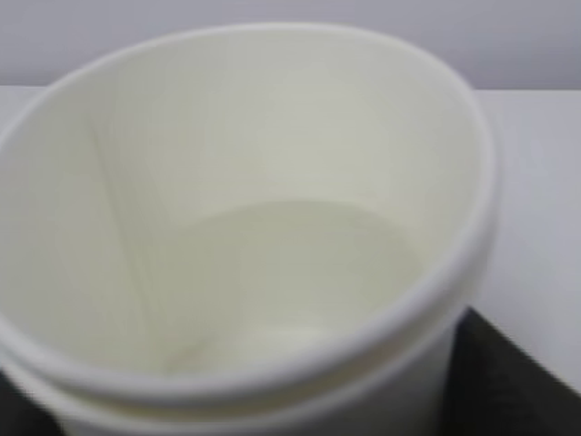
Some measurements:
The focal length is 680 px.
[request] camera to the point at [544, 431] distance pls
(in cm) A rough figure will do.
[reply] roughly 8 centimetres
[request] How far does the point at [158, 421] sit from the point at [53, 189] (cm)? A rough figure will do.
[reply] roughly 5 centimetres
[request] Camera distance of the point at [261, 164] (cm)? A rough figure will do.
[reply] roughly 12 centimetres
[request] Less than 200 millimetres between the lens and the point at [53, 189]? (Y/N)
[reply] Y
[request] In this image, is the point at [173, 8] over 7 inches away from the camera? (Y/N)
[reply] Y
